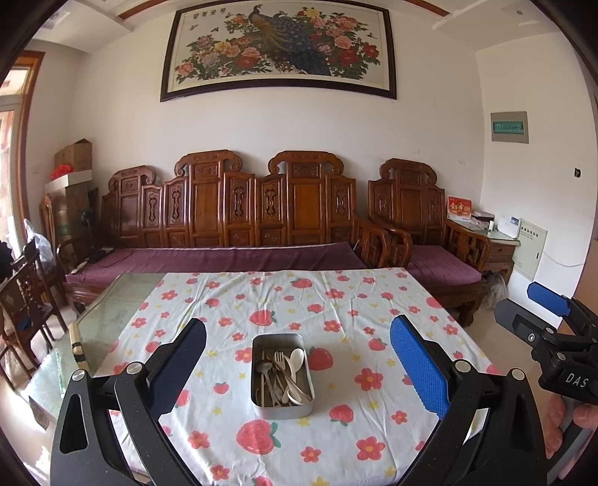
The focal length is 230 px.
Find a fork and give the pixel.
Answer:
[279, 359]

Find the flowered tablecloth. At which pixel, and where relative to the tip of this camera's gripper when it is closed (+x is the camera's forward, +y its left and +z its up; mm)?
[336,299], offset (651, -133, -121)

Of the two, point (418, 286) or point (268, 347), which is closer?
point (268, 347)

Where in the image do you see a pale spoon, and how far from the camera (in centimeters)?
[297, 357], 51.3 centimeters

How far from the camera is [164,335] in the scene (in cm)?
56.2

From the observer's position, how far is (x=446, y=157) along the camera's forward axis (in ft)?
5.030

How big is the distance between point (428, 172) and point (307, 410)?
71.79 inches

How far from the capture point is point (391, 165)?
4.987 feet

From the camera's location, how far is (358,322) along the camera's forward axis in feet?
2.166

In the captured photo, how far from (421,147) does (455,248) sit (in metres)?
0.835

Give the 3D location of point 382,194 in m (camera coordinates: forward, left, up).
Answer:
(1.569, -0.612, 0.442)

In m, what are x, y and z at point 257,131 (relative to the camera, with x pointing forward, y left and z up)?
(1.427, 0.286, 0.860)

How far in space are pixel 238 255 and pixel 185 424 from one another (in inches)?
43.87

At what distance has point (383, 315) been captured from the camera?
68.6 centimetres

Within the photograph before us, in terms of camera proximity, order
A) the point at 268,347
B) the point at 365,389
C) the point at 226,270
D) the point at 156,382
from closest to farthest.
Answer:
the point at 156,382 → the point at 365,389 → the point at 268,347 → the point at 226,270

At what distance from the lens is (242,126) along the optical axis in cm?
140.2

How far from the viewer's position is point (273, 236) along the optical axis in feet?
5.139

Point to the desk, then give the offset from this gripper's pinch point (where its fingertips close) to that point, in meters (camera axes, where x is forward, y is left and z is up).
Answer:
[112, 310], offset (0.492, 0.684, -0.172)

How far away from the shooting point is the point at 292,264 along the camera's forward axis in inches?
51.00

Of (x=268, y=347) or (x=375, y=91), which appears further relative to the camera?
(x=375, y=91)

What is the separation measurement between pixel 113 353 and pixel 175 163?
4.625 ft
